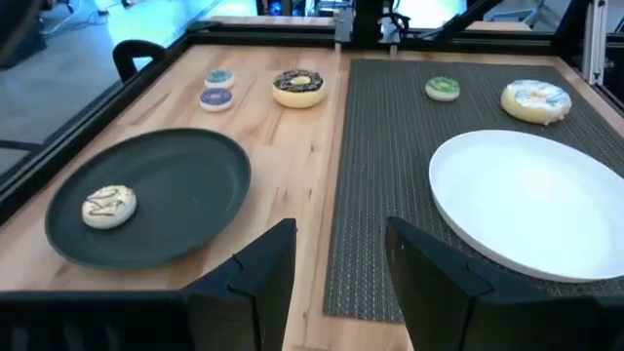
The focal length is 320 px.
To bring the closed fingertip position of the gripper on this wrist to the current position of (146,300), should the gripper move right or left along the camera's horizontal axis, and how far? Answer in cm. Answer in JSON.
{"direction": "left", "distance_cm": 2.8}

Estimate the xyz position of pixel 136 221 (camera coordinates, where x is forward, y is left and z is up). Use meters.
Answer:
(0.309, 0.176, -0.042)

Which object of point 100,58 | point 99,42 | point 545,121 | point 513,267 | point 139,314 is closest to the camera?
point 139,314

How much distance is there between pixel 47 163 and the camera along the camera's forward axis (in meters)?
0.365

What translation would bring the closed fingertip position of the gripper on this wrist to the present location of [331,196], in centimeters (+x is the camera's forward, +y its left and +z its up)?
(22.8, -0.9, 0.1)

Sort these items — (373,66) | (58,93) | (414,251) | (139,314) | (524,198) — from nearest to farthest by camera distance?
(139,314) < (414,251) < (524,198) < (373,66) < (58,93)

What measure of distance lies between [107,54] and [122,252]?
3137 mm

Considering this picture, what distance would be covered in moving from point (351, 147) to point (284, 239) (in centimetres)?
32.1

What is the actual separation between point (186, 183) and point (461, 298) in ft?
1.096

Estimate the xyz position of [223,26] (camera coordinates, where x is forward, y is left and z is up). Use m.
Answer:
(0.701, 0.202, 0.341)

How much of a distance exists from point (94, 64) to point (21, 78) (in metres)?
0.485

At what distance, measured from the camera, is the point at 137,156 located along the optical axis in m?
0.374

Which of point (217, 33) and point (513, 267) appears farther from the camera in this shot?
point (217, 33)

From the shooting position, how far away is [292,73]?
49.7 centimetres

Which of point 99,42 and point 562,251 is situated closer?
point 562,251

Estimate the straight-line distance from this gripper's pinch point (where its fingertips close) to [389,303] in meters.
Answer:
0.168

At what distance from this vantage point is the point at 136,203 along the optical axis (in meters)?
0.327

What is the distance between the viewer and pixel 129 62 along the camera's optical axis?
574 mm

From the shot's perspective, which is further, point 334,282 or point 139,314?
point 334,282

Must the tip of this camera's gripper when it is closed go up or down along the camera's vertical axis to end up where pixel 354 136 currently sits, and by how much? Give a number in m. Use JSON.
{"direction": "up", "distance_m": 0.075}

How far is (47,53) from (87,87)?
925 mm

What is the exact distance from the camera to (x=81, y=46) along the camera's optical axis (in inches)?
112.74

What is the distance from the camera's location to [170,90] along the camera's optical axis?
52.3 centimetres

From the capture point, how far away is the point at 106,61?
2.594 metres

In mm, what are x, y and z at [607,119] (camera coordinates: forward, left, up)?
(430, -404, 83)

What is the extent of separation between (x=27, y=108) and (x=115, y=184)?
241.8 centimetres

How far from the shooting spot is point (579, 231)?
0.290m
